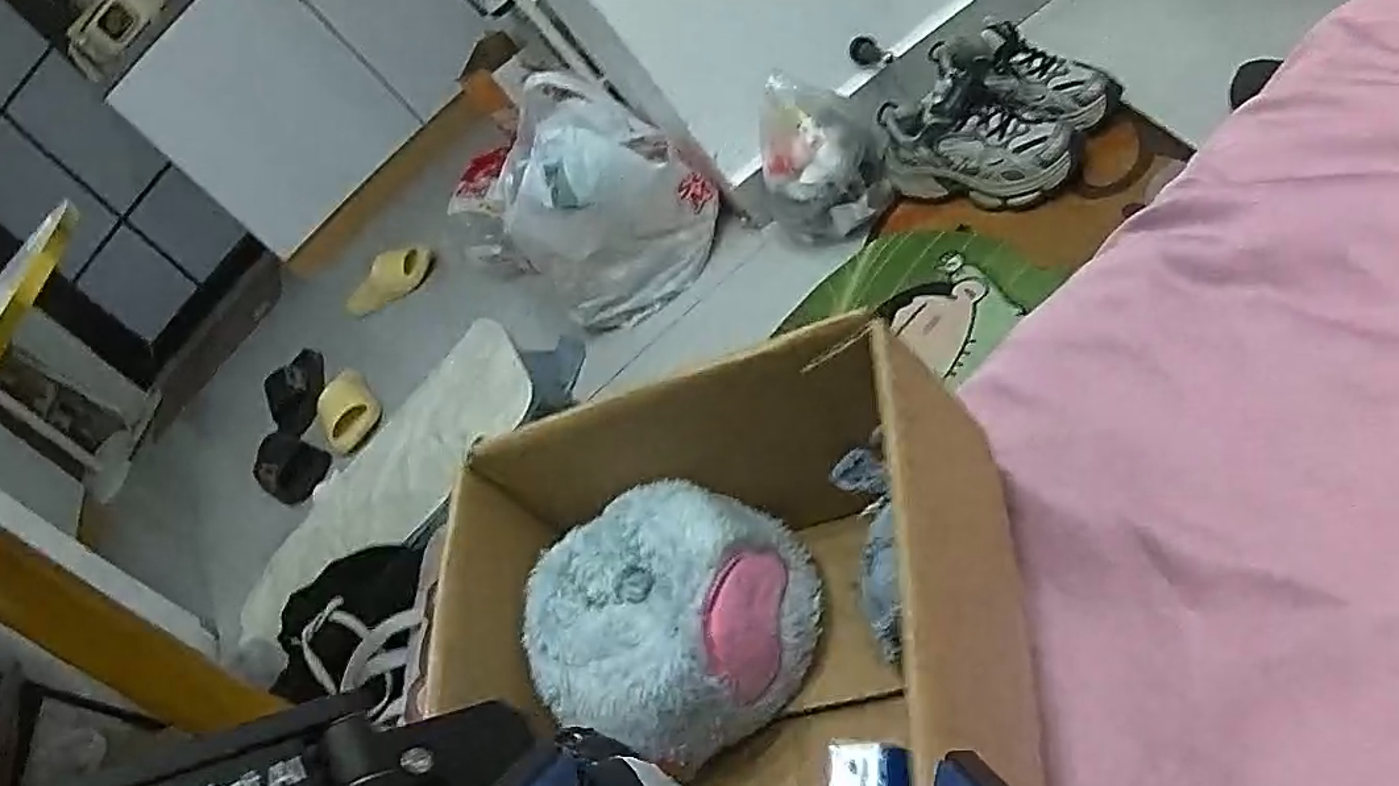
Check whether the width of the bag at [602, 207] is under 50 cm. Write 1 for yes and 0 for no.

1

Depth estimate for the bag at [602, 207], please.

about 114.6 cm

